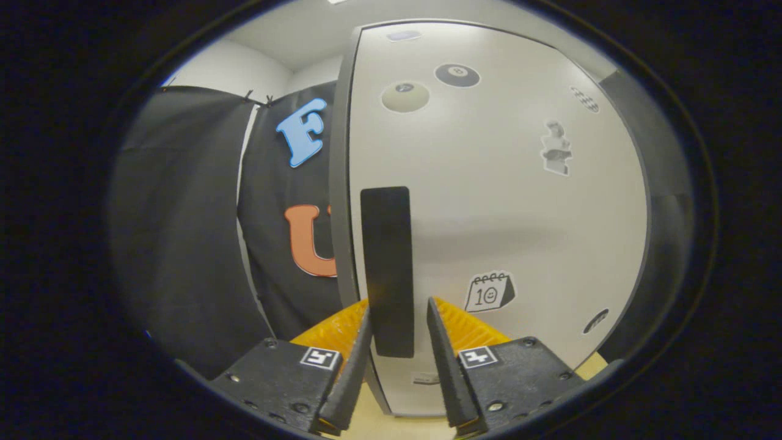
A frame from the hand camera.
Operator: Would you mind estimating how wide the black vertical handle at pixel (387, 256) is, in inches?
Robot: approximately 1.1 in
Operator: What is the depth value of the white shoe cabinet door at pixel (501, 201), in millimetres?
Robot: approximately 134 mm
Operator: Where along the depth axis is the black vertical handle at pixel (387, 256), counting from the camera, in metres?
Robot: approximately 0.118 m
